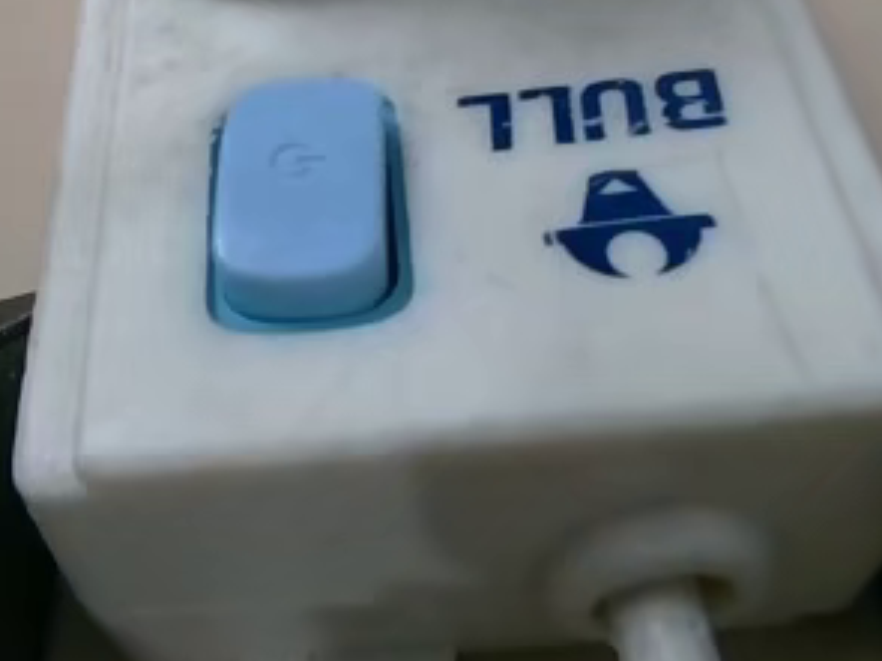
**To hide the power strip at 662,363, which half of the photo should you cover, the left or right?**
right

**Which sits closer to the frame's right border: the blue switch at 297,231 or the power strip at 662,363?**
the power strip

